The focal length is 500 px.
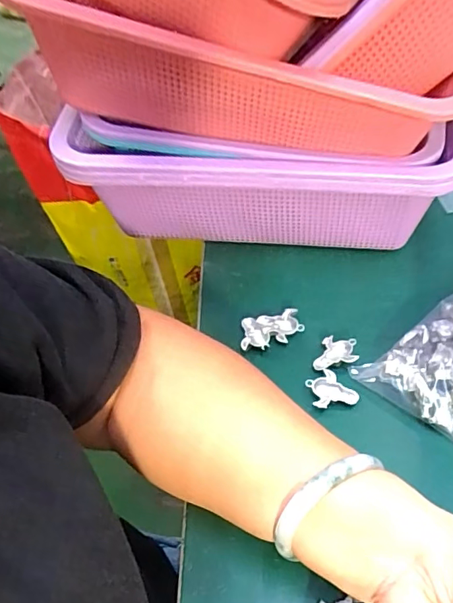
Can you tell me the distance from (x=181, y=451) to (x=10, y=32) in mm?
2769

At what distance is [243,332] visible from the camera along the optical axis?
38.3 cm

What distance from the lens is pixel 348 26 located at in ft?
1.07

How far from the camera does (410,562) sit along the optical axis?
18.3cm

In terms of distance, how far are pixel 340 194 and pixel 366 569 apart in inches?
10.08

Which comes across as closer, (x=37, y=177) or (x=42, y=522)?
(x=42, y=522)

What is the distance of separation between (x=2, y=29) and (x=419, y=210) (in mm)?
2697

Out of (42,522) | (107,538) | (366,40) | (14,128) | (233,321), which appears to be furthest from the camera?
(14,128)

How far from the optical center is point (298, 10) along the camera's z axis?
0.30m

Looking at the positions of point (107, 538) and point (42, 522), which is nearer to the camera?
point (42, 522)

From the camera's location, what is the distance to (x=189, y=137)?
39.5cm

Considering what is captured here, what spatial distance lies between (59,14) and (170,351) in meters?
0.20

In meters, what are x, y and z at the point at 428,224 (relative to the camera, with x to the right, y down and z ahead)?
(0.183, -0.058, 0.460)

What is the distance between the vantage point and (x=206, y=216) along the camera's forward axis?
417 mm

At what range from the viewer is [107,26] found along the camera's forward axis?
0.33 metres

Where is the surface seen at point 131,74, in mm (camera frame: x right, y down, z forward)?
(-56, -130, 366)

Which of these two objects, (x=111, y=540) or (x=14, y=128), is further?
(x=14, y=128)

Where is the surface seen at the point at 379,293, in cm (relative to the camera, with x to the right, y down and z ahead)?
(12.5, 0.2, 40.4)

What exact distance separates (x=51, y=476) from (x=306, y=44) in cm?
29.0

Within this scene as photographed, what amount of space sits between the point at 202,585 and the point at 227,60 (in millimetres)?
302

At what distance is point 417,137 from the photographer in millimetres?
361

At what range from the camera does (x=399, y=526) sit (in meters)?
0.19

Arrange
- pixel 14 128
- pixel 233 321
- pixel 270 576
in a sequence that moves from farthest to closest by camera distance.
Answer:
pixel 14 128, pixel 233 321, pixel 270 576
